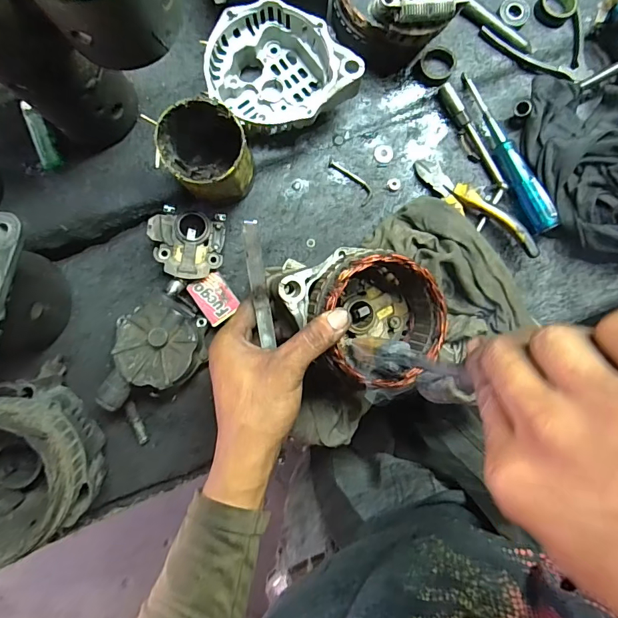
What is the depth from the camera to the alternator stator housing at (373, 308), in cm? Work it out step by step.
Opposite edges: (277, 305), (446, 305)
Physical span parallel to the image plane ~ 15.3 cm
Span in the image = 446 - 277 = 169 px
Focal length ~ 420 px
Distance from the camera = focal length * physical span / span in the image = 420 * 15.3 / 169 = 38.0 cm
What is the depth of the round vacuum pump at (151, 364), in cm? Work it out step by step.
Opposite edges: (182, 303), (104, 411)
Physical span parallel to the image plane ~ 13.4 cm
Span in the image = sqrt((182 - 104)**2 + (411 - 303)**2) = 133 px
Distance from the camera = focal length * physical span / span in the image = 420 * 13.4 / 133 = 42.3 cm
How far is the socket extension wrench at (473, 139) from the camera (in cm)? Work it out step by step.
Opposite edges: (440, 85), (507, 189)
Physical span parallel to the image plane ~ 13.8 cm
Span in the image = sqrt((507 - 440)**2 + (189 - 85)**2) = 124 px
Distance from the camera = focal length * physical span / span in the image = 420 * 13.8 / 124 = 46.7 cm
